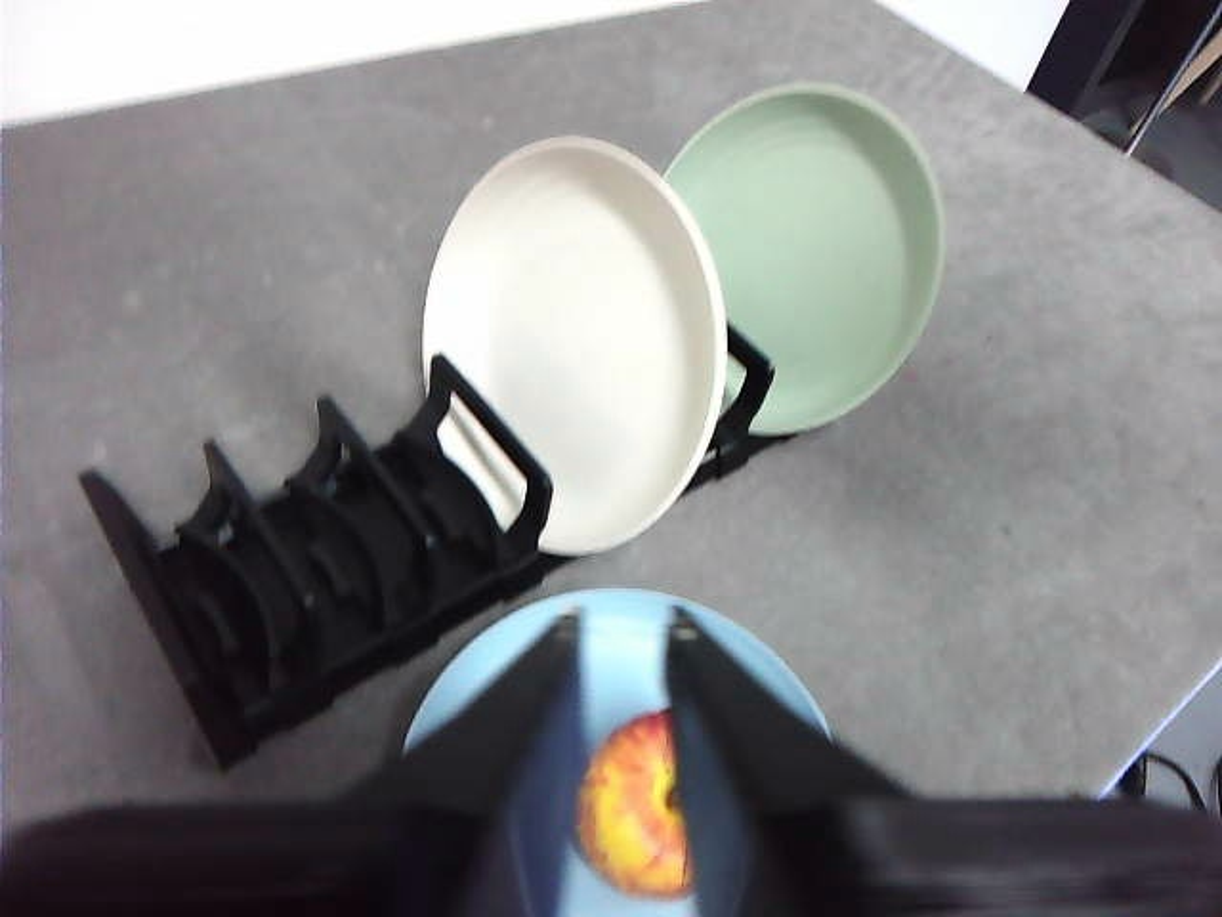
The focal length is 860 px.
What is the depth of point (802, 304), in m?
0.526
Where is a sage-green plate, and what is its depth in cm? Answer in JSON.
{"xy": [808, 190], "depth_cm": 52.6}
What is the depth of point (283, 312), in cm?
57.4
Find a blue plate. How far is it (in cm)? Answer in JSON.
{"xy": [625, 621], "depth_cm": 45.5}
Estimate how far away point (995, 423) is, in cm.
60.4
